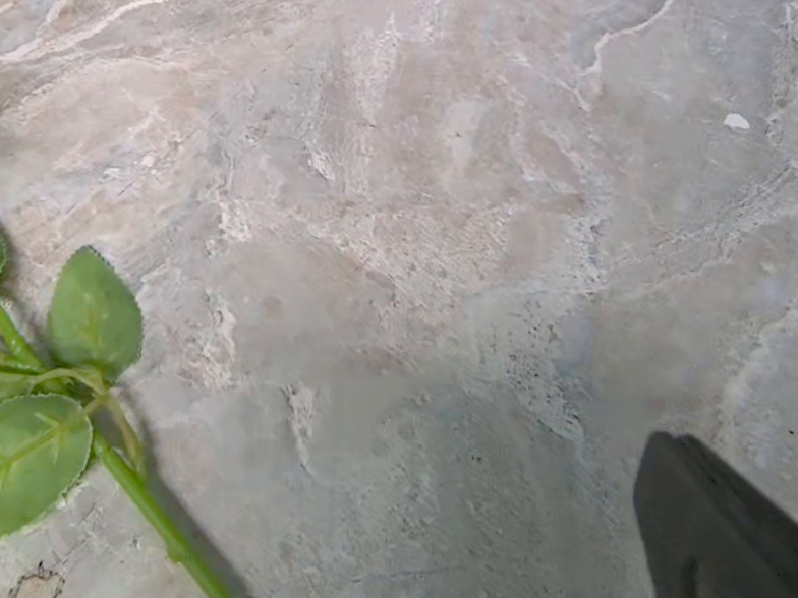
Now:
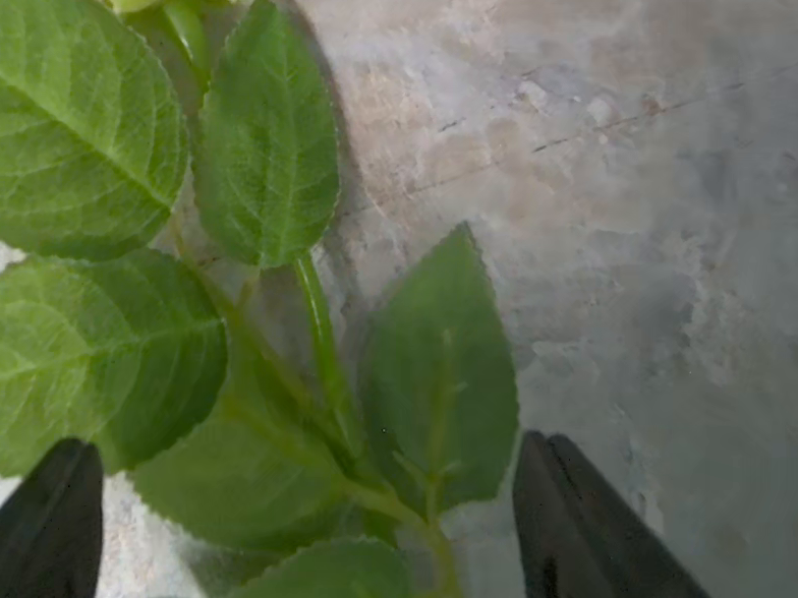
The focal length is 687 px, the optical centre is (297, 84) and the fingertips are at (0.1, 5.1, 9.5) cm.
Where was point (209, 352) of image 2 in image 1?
out of view
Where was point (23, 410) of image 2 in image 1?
out of view
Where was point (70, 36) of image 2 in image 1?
out of view
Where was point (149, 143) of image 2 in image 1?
out of view
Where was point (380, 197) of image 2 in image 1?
[39, 260]
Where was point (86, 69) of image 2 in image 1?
out of view
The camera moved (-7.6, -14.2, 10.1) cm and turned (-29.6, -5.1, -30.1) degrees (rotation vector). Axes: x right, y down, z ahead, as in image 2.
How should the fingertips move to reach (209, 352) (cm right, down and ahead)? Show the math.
Same point in image 1: out of view, so can't triangulate
Depth ≈ 12.0 cm
Right of the camera ≈ -1.5 cm
Down from the camera ≈ 4.4 cm
Offset = (right, down, depth) - fingertips = (-1.5, 4.4, 12.0) - (0.1, 5.1, 9.5) = (-1.6, -0.7, 2.5) cm
Between the fingers? no
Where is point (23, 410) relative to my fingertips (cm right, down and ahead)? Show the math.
Same point in image 1: out of view, so can't triangulate
Depth ≈ 10.4 cm
Right of the camera ≈ -4.2 cm
Down from the camera ≈ 4.6 cm
Offset = (right, down, depth) - fingertips = (-4.2, 4.6, 10.4) - (0.1, 5.1, 9.5) = (-4.3, -0.5, 0.9) cm
Between the fingers? maybe
